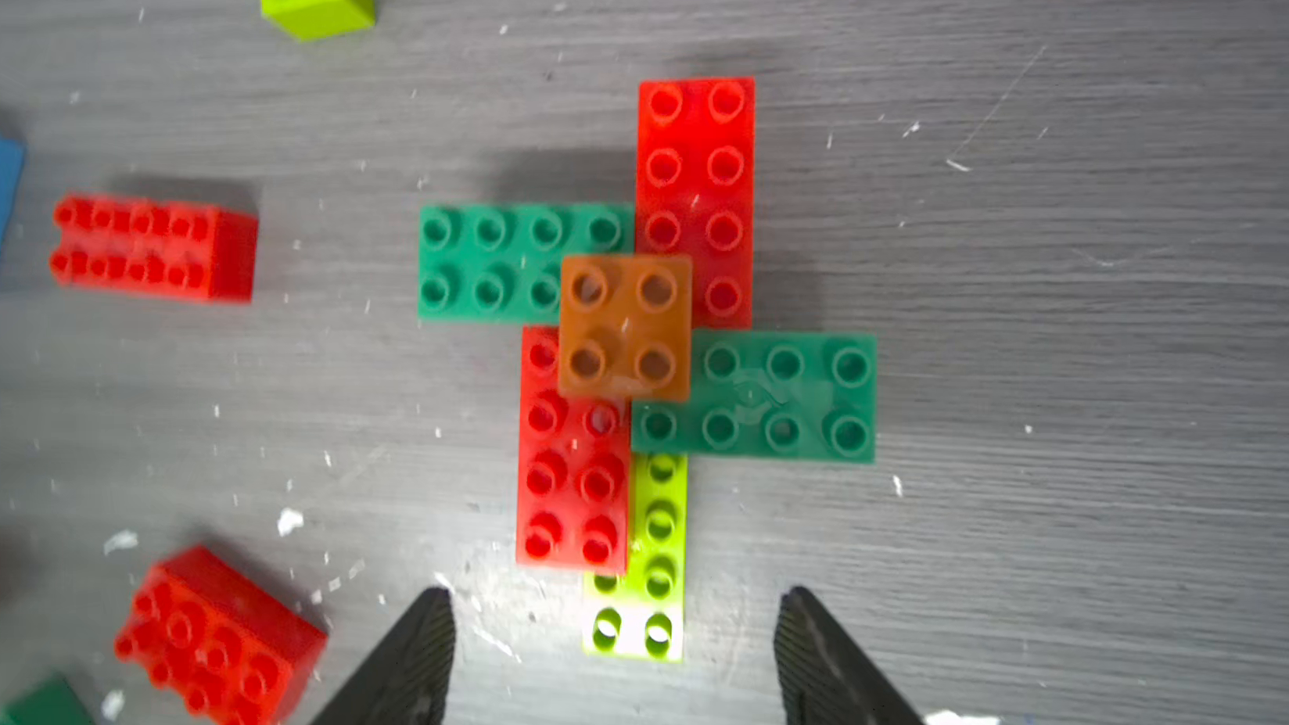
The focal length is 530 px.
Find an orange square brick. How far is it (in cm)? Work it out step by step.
Location: (623, 326)
Edges: (558, 326), (692, 328)
Apparent size = √((692 - 558)² + (328 - 326)²) = 134 px
True size ≈ 3.2 cm
Depth = focal length × true size / apparent size = 530 × 3.2 / 134 = 12.7 cm
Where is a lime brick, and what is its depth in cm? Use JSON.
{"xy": [662, 536], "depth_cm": 15.7}
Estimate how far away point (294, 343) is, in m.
0.20
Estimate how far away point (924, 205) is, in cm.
16.8
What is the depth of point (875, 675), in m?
0.07
